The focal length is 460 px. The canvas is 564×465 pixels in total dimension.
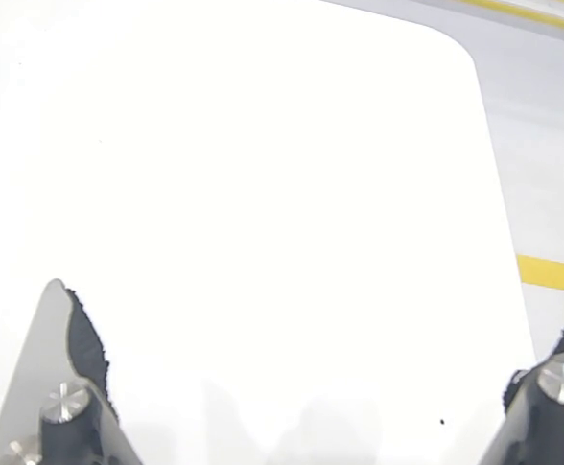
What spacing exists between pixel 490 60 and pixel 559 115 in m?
0.364

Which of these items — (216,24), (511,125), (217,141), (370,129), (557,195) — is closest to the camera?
(217,141)

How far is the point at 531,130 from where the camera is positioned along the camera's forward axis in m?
1.604

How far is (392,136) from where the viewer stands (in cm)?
33.4

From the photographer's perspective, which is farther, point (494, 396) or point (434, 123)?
point (434, 123)

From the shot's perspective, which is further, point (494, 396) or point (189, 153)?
point (189, 153)

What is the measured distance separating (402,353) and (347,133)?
164 mm

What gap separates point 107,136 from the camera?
297 mm

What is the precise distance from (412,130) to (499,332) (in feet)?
0.536

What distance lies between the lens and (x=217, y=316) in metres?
0.234

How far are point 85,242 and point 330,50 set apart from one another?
25.3 centimetres

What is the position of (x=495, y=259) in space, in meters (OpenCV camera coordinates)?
(0.134, 0.017, 0.279)

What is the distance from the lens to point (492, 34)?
6.488 ft

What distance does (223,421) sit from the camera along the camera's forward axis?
0.204 meters

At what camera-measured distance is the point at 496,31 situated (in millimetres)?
2002

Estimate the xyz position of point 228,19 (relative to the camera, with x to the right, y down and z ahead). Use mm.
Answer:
(-43, -177, 394)

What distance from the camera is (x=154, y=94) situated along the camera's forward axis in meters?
0.326

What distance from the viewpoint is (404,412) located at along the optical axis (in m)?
0.215

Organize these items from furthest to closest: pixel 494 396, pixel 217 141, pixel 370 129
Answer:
pixel 370 129, pixel 217 141, pixel 494 396

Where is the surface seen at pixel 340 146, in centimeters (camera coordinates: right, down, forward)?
(4.2, -5.9, 32.0)

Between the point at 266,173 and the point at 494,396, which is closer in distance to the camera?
the point at 494,396

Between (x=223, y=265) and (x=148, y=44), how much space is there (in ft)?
0.664

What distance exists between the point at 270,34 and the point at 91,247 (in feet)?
0.788
